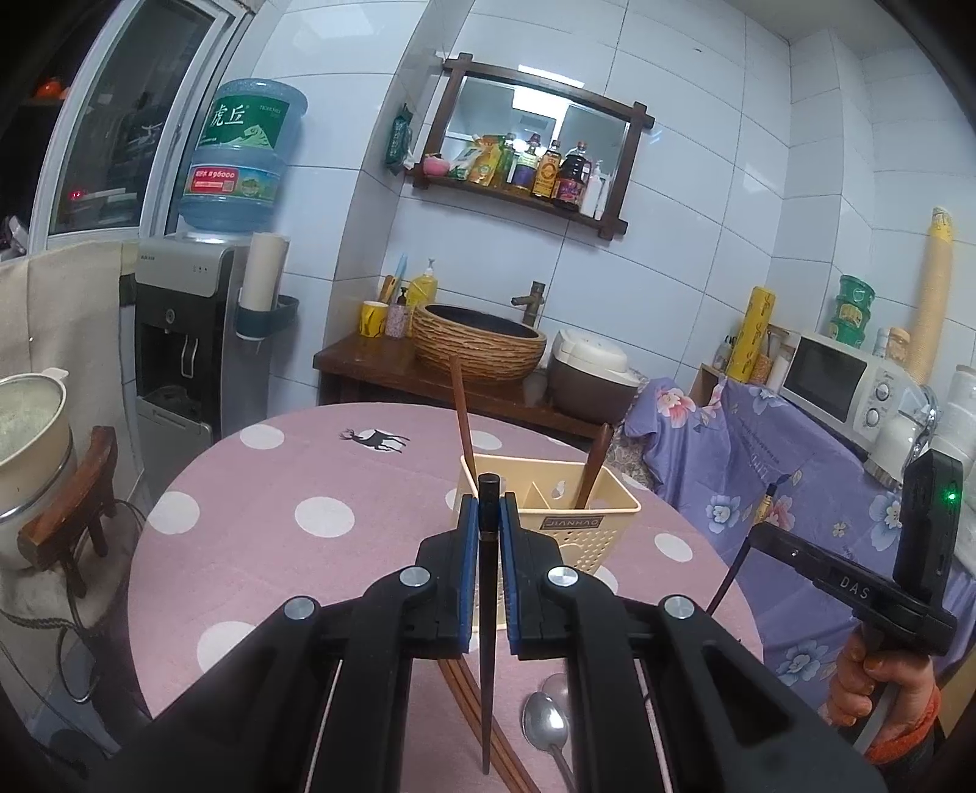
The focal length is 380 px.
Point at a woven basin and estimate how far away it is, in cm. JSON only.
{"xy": [478, 342], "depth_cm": 88.8}
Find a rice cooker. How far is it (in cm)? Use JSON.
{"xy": [595, 379], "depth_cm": 85.2}
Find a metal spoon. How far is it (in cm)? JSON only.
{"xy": [544, 728], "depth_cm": 20.1}
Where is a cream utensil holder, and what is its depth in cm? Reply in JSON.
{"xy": [549, 518], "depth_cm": 25.3}
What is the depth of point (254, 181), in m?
0.60
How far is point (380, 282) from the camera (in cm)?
123.4
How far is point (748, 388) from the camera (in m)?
1.03
